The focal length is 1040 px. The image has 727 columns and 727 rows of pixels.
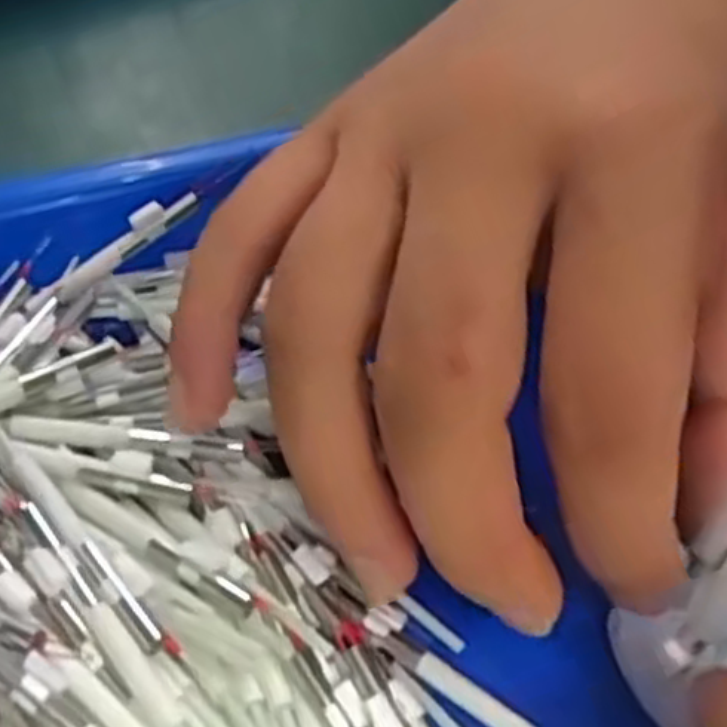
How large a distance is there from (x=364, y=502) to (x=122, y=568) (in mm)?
45

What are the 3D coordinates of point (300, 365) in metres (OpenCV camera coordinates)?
(-0.012, 0.000, 0.186)

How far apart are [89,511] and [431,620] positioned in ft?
0.234

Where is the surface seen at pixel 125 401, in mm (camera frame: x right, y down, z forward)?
(-51, 8, 219)

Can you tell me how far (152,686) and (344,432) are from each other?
0.054m

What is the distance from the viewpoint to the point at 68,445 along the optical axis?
21.1cm

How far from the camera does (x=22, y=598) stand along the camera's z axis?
0.601 ft

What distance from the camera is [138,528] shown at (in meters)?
0.201

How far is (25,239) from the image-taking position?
0.238m

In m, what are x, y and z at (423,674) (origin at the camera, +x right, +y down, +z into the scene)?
(0.010, 0.059, 0.209)

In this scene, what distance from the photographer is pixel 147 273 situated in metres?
0.251

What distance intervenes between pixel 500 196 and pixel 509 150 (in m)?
0.010

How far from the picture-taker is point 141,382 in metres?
0.222

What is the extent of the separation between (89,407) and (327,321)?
0.066 meters

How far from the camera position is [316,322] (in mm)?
184

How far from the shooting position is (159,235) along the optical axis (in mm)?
243

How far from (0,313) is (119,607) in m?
0.080

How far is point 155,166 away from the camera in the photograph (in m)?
0.247
